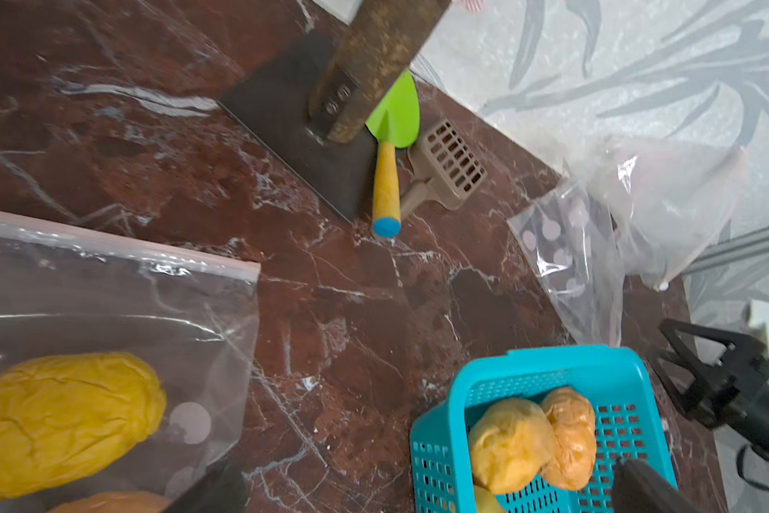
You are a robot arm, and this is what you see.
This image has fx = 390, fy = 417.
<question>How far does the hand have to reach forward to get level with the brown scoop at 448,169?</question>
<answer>364mm</answer>
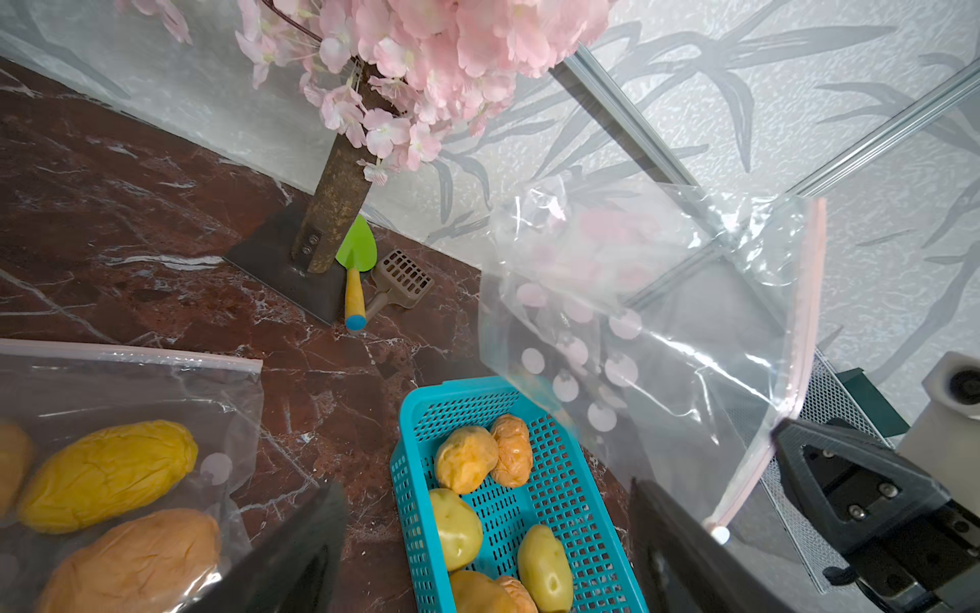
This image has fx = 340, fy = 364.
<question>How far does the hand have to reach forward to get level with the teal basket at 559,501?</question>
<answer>245mm</answer>
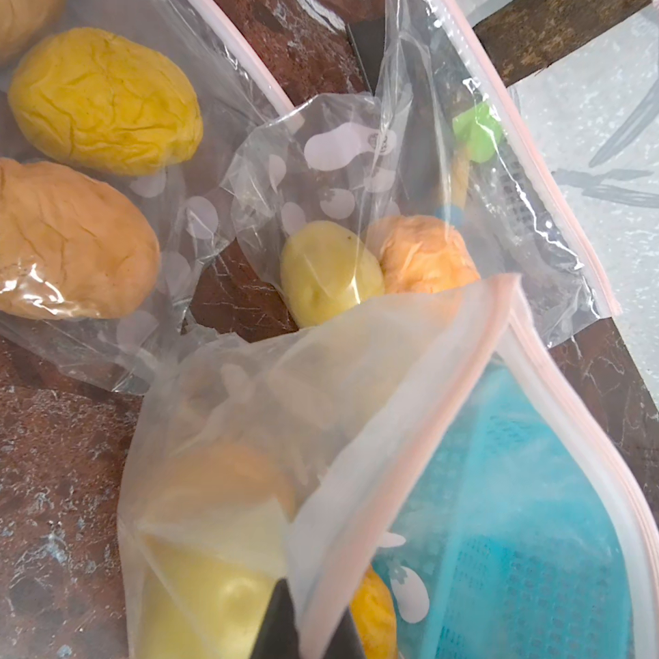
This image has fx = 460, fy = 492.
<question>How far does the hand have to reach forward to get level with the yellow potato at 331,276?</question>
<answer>180mm</answer>
